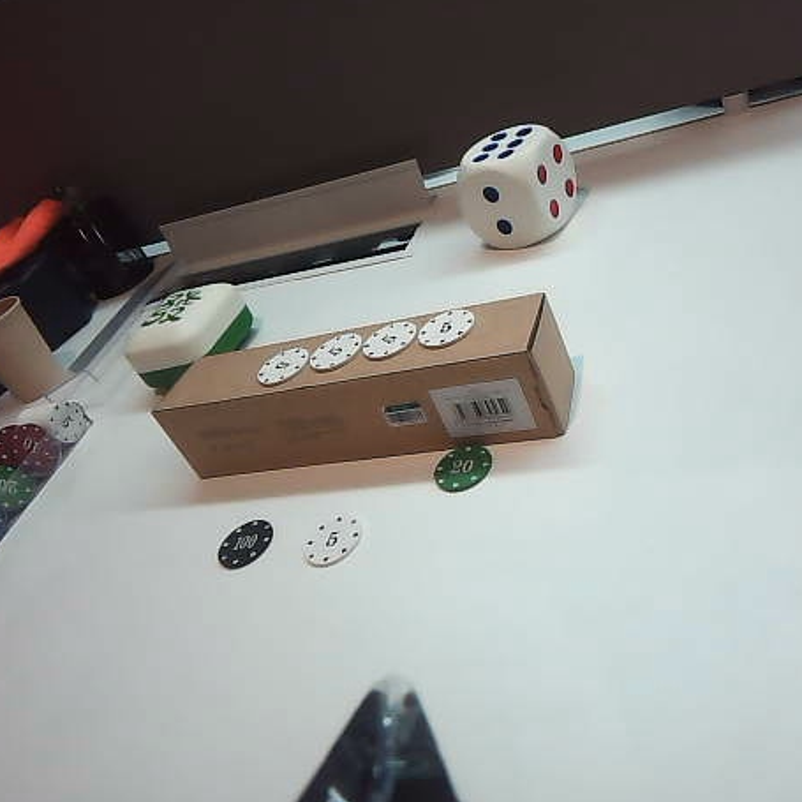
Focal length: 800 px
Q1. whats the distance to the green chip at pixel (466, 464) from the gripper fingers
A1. 0.412 m.

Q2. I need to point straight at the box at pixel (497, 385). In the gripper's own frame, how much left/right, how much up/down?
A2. 0.020 m right, 0.172 m down.

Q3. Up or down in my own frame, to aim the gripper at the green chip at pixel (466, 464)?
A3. Down.

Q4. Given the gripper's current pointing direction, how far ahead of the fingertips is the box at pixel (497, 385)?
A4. 0.349 m.

